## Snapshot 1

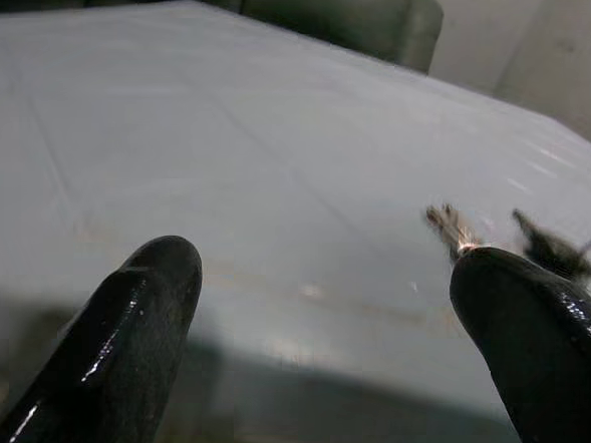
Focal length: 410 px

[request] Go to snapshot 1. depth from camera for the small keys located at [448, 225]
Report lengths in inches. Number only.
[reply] 8.6
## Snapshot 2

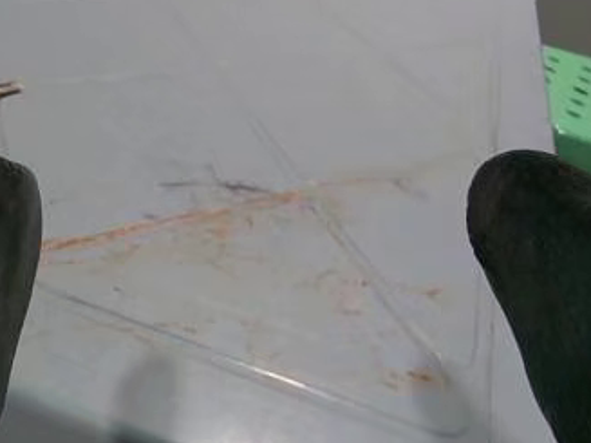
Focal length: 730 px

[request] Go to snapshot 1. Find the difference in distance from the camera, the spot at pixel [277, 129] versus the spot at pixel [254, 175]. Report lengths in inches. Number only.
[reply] 2.6
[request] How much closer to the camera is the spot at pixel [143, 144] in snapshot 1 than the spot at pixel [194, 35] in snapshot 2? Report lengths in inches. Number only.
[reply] 7.8
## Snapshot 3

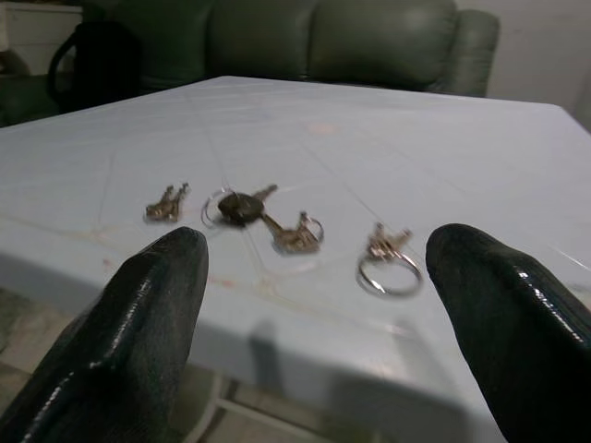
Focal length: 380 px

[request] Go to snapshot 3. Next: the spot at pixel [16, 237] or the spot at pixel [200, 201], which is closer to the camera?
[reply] spot at pixel [16, 237]
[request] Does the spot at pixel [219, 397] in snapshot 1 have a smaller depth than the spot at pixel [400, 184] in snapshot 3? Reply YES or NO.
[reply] YES
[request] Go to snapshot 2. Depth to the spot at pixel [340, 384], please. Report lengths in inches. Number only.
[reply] 7.9
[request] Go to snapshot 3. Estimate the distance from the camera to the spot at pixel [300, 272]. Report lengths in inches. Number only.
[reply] 9.0
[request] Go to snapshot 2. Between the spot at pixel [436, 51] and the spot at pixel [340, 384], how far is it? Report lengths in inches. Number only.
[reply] 11.4
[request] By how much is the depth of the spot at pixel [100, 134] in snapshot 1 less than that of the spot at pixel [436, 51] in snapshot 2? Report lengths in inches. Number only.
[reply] 9.9
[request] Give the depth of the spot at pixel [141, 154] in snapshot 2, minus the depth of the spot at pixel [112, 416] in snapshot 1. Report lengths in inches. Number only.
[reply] 8.5
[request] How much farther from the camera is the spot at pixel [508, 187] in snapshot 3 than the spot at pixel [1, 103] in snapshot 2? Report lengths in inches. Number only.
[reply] 2.7
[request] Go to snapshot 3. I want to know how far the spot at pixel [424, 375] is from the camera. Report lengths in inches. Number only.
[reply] 6.5
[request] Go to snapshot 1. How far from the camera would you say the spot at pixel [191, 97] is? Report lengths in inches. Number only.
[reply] 10.8
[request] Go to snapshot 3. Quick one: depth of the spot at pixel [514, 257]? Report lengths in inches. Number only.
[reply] 2.9
